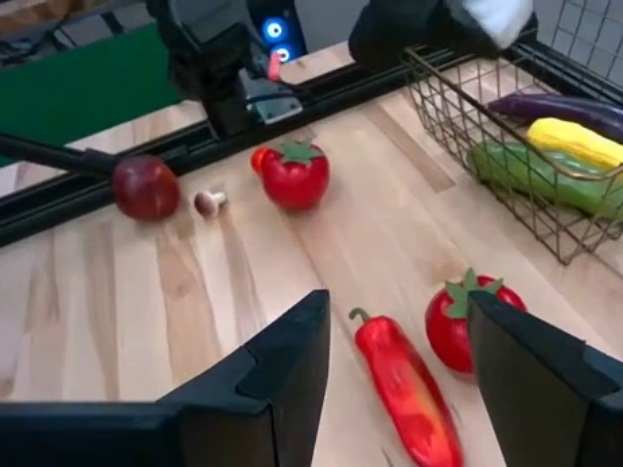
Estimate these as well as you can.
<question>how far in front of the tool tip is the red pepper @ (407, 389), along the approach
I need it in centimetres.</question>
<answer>approximately 13.3 cm</answer>
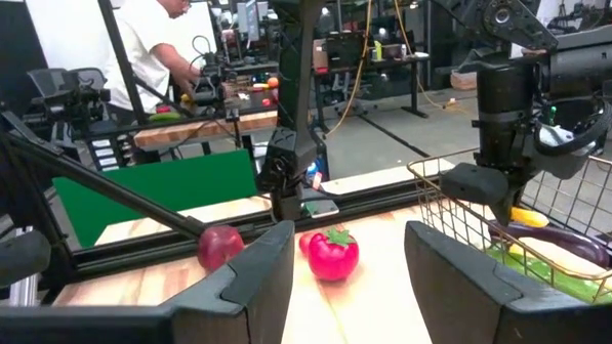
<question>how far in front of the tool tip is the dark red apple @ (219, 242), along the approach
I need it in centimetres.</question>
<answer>approximately 31.8 cm</answer>
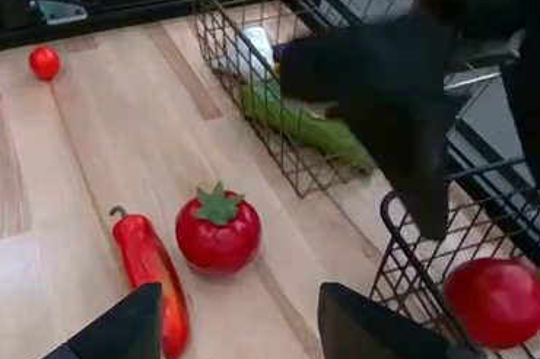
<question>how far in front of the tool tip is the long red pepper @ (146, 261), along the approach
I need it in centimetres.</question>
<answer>approximately 24.0 cm</answer>
